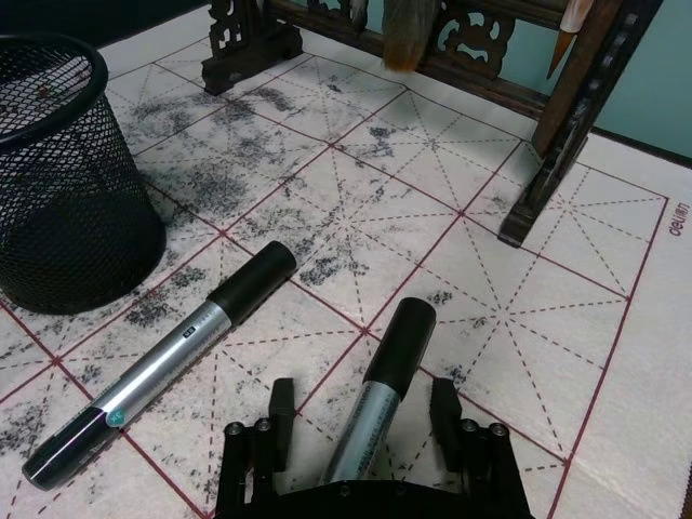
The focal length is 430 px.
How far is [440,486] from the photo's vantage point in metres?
0.16

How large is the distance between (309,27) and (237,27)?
6.6 cm

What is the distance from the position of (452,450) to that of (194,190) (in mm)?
208

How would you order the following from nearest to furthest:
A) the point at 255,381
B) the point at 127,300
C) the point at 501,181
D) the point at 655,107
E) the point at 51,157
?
the point at 51,157
the point at 255,381
the point at 127,300
the point at 501,181
the point at 655,107

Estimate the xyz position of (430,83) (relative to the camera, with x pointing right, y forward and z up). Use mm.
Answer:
(69, 348, 146)

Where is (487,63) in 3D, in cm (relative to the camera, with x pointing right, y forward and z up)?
(7.9, 23.7, 11.1)

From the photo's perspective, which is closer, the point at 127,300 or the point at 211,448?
the point at 211,448

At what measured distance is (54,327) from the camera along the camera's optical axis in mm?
202

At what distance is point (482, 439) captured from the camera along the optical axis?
142mm

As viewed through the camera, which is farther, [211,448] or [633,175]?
[633,175]

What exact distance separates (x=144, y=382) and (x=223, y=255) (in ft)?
0.26

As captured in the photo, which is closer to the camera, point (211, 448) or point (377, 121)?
point (211, 448)

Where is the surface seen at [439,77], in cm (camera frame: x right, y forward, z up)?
(5.6, 25.6, 11.1)

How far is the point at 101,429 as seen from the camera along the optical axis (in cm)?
16.2

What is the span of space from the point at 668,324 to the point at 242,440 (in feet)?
0.68

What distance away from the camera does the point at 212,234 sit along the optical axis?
0.24 m

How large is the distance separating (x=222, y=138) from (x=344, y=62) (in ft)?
0.47

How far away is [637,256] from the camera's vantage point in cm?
23.6

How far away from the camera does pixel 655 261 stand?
0.768 feet

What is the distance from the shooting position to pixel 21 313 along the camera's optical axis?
0.675ft

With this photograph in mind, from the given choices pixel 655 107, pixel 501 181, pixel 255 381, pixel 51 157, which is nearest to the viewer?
pixel 51 157

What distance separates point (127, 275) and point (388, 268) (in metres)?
0.13

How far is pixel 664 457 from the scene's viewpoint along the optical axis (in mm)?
170
